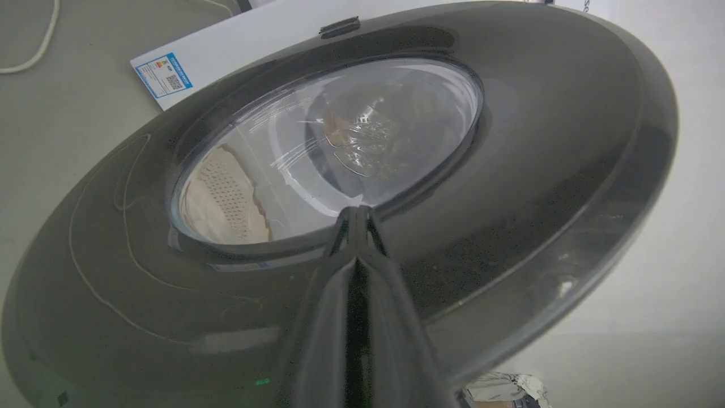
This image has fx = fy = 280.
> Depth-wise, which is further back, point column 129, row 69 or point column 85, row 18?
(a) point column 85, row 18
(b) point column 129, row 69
(b)
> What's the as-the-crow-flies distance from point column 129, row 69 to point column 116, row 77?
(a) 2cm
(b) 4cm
(b)
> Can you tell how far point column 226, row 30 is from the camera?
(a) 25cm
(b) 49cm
(b)
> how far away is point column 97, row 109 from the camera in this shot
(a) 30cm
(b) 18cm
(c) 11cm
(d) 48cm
(d)
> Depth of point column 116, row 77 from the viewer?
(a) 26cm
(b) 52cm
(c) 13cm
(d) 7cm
(b)
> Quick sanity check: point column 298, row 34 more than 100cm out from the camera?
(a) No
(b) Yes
(a)
